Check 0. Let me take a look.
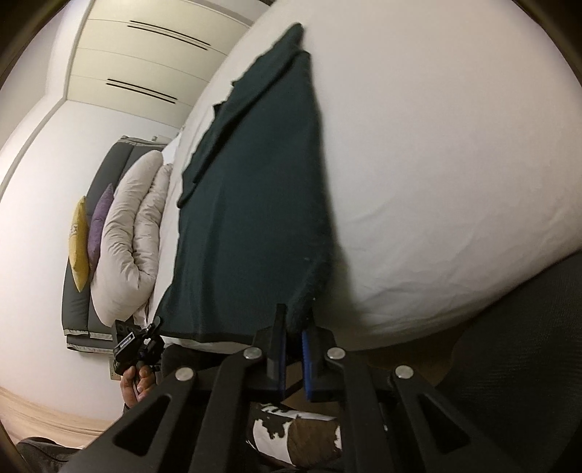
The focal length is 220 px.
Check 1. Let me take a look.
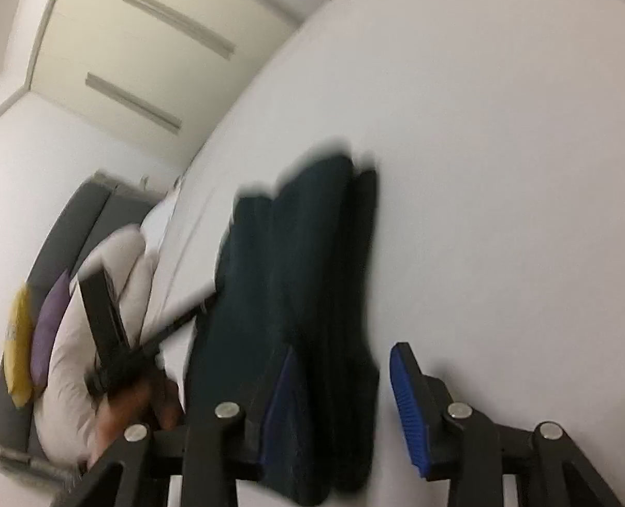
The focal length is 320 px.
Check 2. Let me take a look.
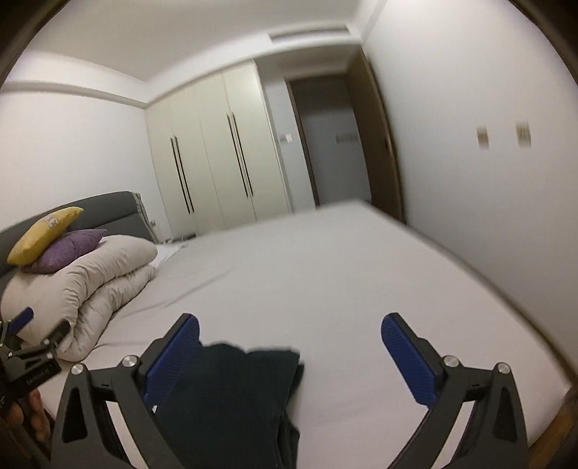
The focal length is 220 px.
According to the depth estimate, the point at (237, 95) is 83.0 in from the camera.
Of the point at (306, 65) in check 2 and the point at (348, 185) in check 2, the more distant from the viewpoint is the point at (348, 185) in check 2.
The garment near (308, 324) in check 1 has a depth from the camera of 6.4 in.
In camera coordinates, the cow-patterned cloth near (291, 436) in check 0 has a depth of 8.3 in.
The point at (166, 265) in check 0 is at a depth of 24.7 in.
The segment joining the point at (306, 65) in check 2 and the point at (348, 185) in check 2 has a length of 85.3 in.
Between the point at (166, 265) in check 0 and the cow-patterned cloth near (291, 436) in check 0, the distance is 23.8 in.
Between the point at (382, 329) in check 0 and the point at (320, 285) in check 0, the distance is 1.7 in.
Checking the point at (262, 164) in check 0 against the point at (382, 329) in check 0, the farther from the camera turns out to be the point at (262, 164) in check 0.
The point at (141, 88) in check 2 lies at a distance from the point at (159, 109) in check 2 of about 17.9 in.
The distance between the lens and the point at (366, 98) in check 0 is 4.8 in.
